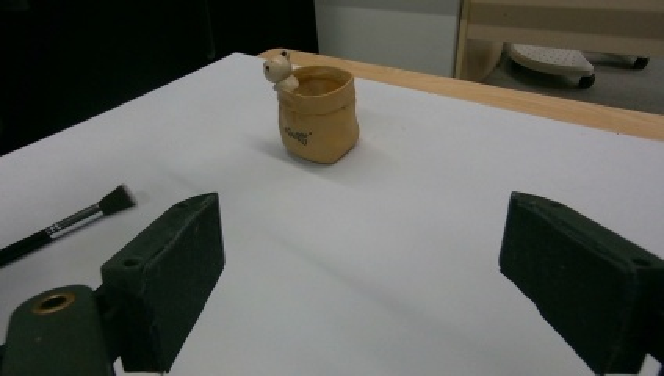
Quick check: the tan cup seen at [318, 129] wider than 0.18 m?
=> No.
